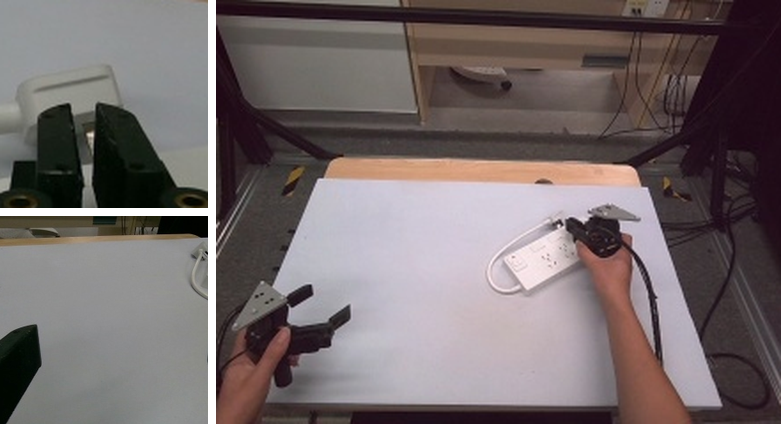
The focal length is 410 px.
> Give the depth of the plug @ [70, 88] relative to the camera. Tell me briefly.
The camera depth at the plug @ [70, 88] is 14.0cm.
> From where this photo was taken, how far away is the point at [135, 162]? Tell me briefly.
The point at [135, 162] appears at a camera distance of 7.8cm.
> Where along the depth axis is the point at [192, 195], counting from the camera? Use a full sentence.
From the viewpoint of this photo, the point at [192, 195] is 7.3cm away.
